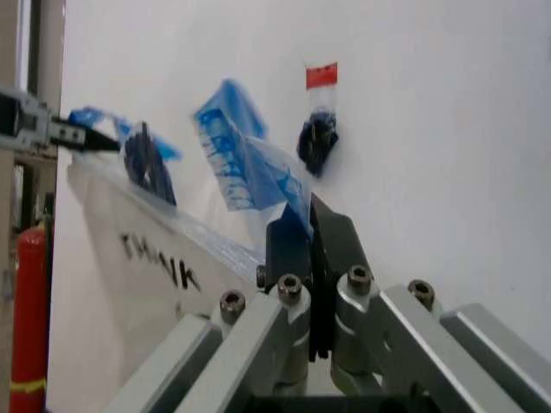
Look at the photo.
range to point column 132, row 317 (millimeters) = 630
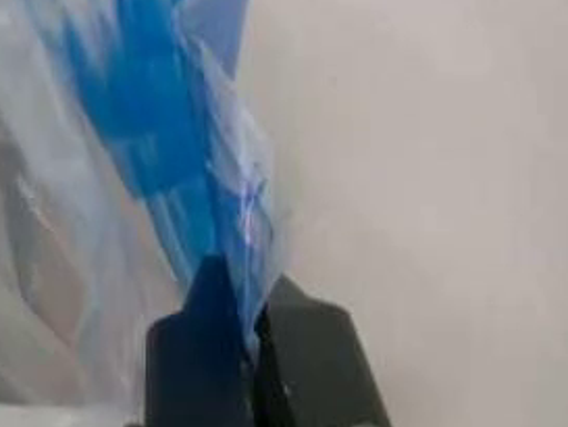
range to point column 500, row 203 (millimeters) = 294
